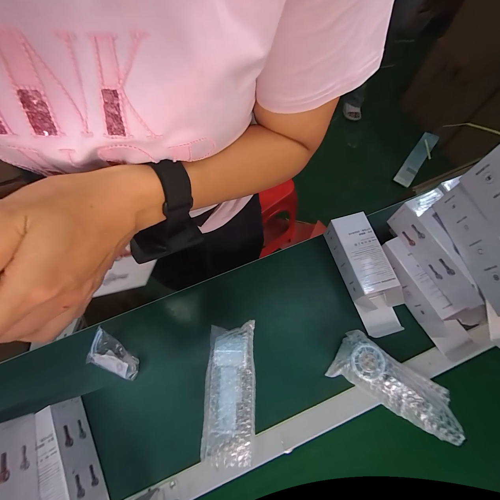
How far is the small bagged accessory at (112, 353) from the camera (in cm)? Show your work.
Endpoints: (91, 344), (138, 364)
Actual size ≈ 9.7 cm
Apparent size = √((138 - 91)² + (364 - 344)²) = 51 px
Focal length ≈ 240 px
Depth = focal length · actual size / apparent size = 240 · 9.7 / 51 = 45.6 cm
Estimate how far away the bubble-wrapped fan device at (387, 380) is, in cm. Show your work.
Endpoints: (331, 364), (466, 438)
Actual size ≈ 26.0 cm
Apparent size = √((466 - 331)² + (438 - 364)²) = 154 px
Depth = focal length · actual size / apparent size = 240 · 26.0 / 154 = 40.5 cm
